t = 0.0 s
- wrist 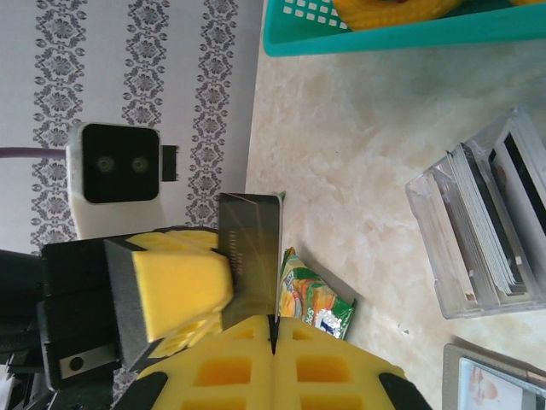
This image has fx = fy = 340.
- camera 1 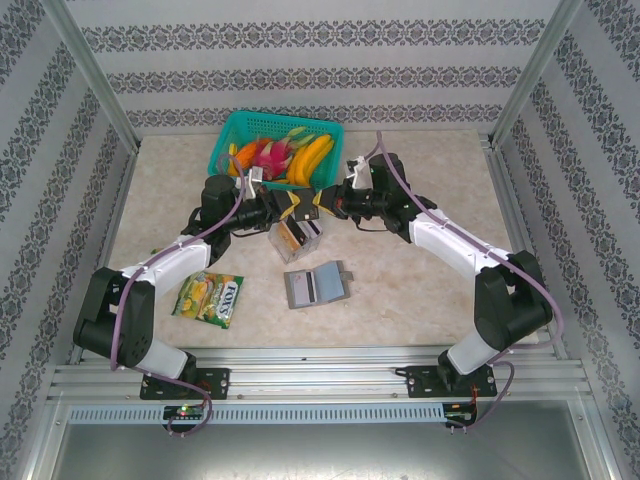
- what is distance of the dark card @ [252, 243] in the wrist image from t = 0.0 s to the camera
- about 11.5 cm
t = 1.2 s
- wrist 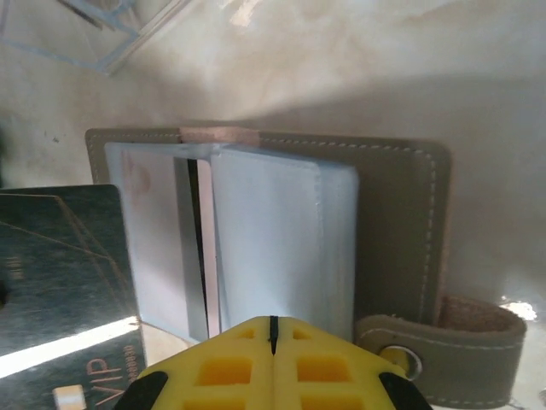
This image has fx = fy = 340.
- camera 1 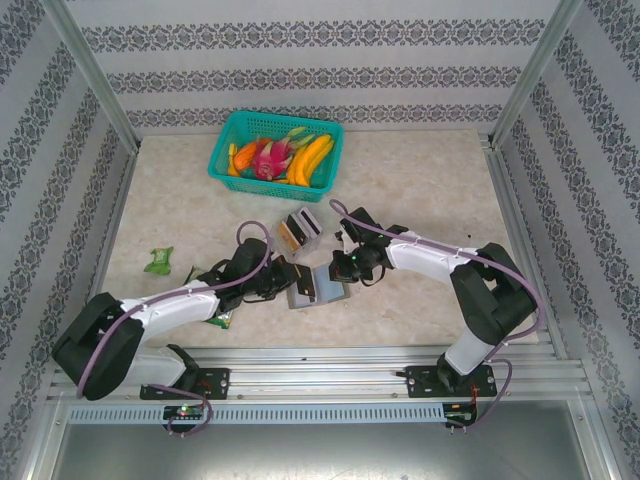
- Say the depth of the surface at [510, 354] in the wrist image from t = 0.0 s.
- about 23.4 cm
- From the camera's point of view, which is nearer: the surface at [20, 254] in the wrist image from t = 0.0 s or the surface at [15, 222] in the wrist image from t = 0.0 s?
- the surface at [20, 254] in the wrist image from t = 0.0 s
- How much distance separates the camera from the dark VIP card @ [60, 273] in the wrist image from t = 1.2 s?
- about 10.3 cm
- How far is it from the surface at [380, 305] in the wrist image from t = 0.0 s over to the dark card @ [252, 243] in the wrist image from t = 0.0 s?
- about 27.3 cm
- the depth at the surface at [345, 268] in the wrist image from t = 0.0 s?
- about 39.9 cm
